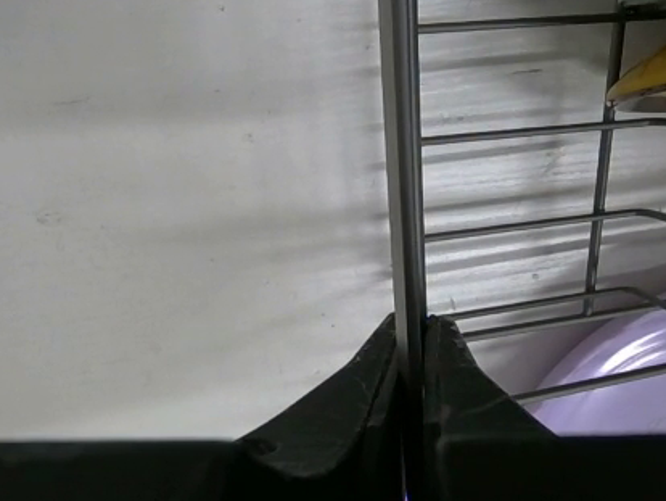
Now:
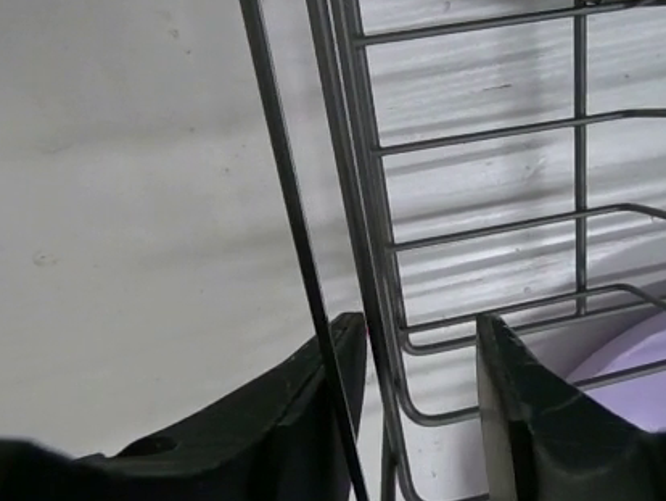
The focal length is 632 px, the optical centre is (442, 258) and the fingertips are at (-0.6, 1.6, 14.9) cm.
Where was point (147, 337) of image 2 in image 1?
[149, 306]
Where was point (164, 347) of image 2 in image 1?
[167, 317]
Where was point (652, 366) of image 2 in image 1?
[659, 368]
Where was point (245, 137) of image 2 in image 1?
[272, 103]
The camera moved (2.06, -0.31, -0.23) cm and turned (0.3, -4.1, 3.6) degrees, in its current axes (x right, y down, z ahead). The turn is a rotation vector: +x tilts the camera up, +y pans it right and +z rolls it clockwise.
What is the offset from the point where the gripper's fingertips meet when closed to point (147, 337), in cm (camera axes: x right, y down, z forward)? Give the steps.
In image 1: (149, 306)
Lens distortion: small
With the camera's turn undone = (149, 306) rotated by (-0.3, 4.1, -3.6) degrees = (206, 324)
Shift in x = 206 - 147 = 59 px
Pixels from centre = 206 - 442 = -236 px
Depth = (focal length · move right - pixels from centre · move ahead) / shift = (632 · 2.06 - (-236) · (-0.23)) / 59 = (1301.92 - 54.28) / 59 = 1247.64 / 59 = 21.1 cm
Right of the camera = (x - centre x) · depth / focal length = (147 - 442) · 21.1 / 632 = -9.8 cm
Down from the camera = (y - centre y) · depth / focal length = (337 - 258) · 21.1 / 632 = 2.6 cm
From the fingertips = (right, down, depth) - fingertips = (-9.8, 2.6, 21.1) - (-0.6, 1.6, 14.9) = (-9.2, 1.0, 6.2) cm
Is that point where the fingertips would close? no
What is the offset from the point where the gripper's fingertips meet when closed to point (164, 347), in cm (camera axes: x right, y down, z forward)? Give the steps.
In image 1: (167, 317)
Lens distortion: small
With the camera's turn undone = (167, 317) rotated by (-0.3, 4.1, -3.6) degrees = (223, 334)
Shift in x = 223 - 164 = 59 px
Pixels from centre = 223 - 442 = -219 px
Depth = (focal length · move right - pixels from centre · move ahead) / shift = (632 · 2.06 - (-219) · (-0.23)) / 59 = (1301.92 - 50.37) / 59 = 1251.55 / 59 = 21.2 cm
Right of the camera = (x - centre x) · depth / focal length = (164 - 442) · 21.2 / 632 = -9.3 cm
Down from the camera = (y - centre y) · depth / focal length = (347 - 258) · 21.2 / 632 = 3.0 cm
From the fingertips = (right, down, depth) - fingertips = (-9.3, 3.0, 21.2) - (-0.6, 1.6, 14.9) = (-8.7, 1.4, 6.3) cm
Is that point where the fingertips would close? no
